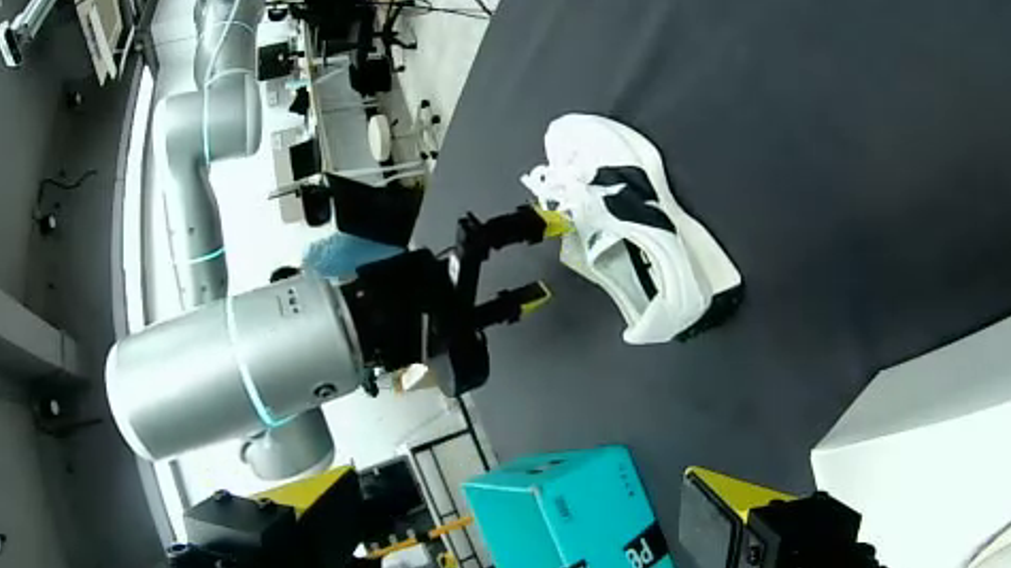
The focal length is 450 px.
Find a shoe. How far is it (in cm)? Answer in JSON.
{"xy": [665, 273], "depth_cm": 37.3}
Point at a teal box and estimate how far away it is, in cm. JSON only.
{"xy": [575, 541], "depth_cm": 53.0}
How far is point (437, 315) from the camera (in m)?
0.309
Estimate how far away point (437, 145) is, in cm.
293.7
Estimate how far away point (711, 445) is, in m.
0.463
